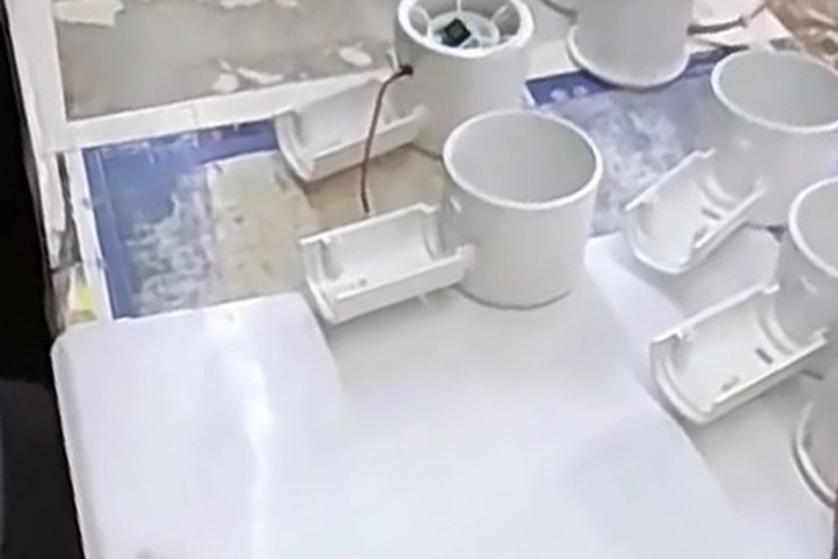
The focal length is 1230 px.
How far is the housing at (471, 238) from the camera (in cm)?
47.0
